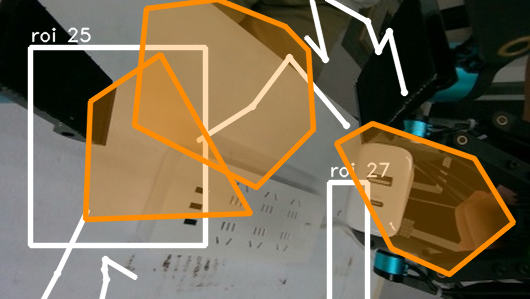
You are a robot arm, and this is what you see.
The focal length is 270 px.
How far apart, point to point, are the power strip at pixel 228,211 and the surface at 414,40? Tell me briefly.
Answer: Approximately 0.219 m.
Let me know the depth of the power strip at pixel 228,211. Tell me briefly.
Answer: Looks like 0.256 m.
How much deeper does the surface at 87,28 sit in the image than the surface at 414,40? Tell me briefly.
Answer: 0.124 m behind.
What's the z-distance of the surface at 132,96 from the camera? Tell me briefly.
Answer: Close to 0.214 m.
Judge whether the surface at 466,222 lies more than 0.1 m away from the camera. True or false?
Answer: True.
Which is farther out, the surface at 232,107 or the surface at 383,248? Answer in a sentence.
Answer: My answer is the surface at 232,107.
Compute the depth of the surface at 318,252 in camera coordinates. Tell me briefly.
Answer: Around 0.407 m.
